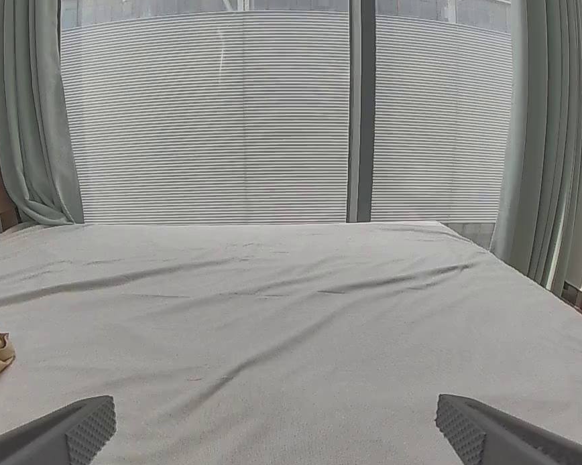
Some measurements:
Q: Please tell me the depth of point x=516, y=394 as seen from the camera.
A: 47 cm.
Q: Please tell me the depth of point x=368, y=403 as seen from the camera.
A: 49 cm.
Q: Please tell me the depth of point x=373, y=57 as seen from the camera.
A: 135 cm.
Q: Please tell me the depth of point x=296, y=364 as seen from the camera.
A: 58 cm.
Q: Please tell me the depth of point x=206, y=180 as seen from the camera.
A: 156 cm.
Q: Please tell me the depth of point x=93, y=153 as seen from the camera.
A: 148 cm.
